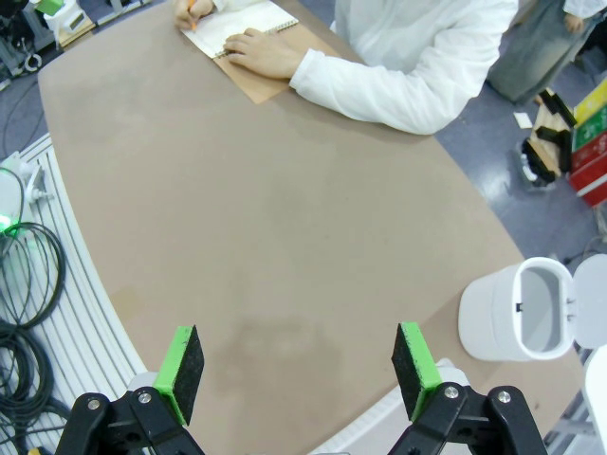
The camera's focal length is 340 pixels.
The distance separating the surface at <494, 80> and the surface at <166, 215> is roughly 225.0 cm.
Between the surface at <166, 215> and the surface at <494, 80>, the one that comes first in depth is the surface at <166, 215>.
A string stretched from the surface at <58, 313> to the surface at <473, 278> would measure 76.0 cm.
The surface at <521, 71> sits 165.8 cm from the camera.
In the real scene, the surface at <120, 341> and the surface at <521, 71> are separated by 235.0 cm, point to point.
